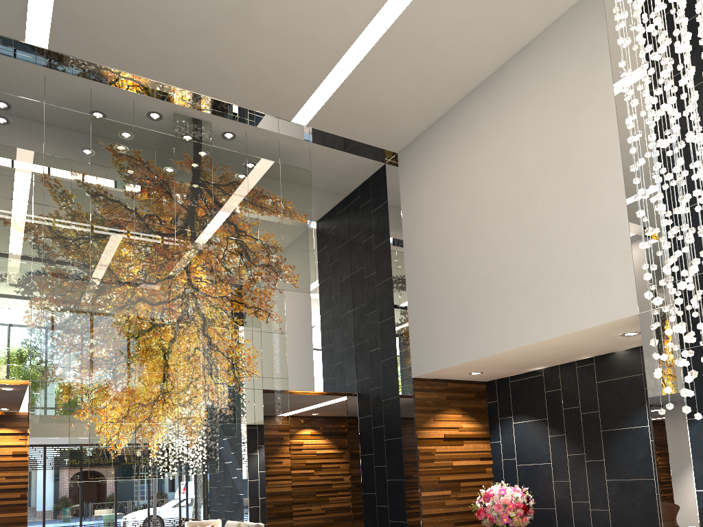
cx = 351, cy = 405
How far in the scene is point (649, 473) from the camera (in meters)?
6.29

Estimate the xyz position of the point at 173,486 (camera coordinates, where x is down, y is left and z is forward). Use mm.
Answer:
(997, 2206, 7330)

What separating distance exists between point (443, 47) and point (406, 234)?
7.53ft

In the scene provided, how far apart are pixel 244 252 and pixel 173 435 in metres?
2.41

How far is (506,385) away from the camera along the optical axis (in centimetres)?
807

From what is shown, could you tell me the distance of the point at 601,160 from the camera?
17.7 ft

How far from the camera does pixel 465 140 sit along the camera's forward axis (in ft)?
22.9

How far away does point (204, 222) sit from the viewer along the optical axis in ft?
23.0

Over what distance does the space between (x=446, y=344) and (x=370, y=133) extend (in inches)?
116

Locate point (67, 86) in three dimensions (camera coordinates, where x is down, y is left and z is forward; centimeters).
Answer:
(-349, 311, 648)

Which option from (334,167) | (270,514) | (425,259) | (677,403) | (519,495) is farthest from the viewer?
(270,514)

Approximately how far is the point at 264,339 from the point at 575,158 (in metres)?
3.88

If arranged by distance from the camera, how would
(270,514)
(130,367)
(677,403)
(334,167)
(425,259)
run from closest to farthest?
(677,403), (130,367), (425,259), (334,167), (270,514)

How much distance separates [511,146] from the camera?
634cm

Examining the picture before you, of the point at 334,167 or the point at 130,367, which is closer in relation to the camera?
the point at 130,367

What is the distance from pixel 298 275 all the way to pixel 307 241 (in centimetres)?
50

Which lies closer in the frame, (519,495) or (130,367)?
(130,367)

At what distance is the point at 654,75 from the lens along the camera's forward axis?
4.97 metres

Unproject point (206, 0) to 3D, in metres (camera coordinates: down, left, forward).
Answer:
(-3.71, 1.32, 5.42)

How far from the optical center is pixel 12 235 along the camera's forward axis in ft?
19.4

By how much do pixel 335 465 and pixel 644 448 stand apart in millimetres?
6590

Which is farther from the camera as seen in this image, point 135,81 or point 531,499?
point 531,499

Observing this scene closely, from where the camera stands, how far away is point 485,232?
6.66 meters
